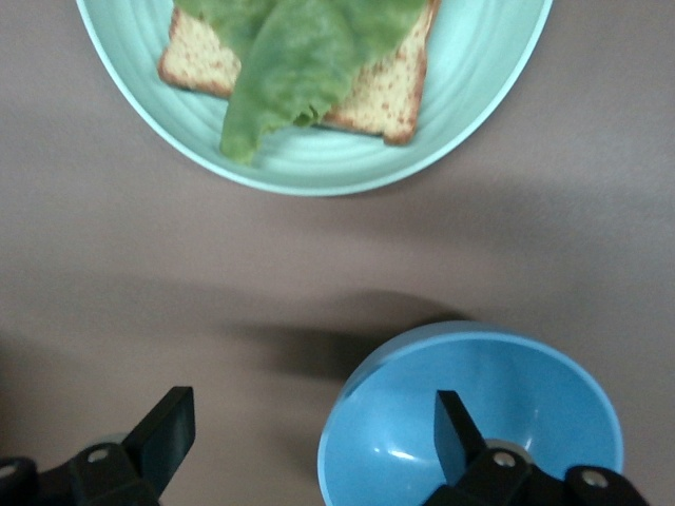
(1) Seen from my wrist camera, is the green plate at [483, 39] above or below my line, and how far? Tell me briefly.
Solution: Move 16 cm up.
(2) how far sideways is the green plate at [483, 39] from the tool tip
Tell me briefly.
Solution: Roughly 7 cm right.
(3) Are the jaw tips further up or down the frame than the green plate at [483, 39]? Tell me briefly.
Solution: In the frame, the jaw tips appear further down.
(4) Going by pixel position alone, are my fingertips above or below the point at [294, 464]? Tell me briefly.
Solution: In the picture, the fingertips are above the point at [294, 464].
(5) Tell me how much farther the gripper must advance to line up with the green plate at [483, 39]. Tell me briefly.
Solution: Looks like 3 cm.
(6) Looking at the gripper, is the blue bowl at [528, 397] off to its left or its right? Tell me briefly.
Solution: Going by the photo, right.
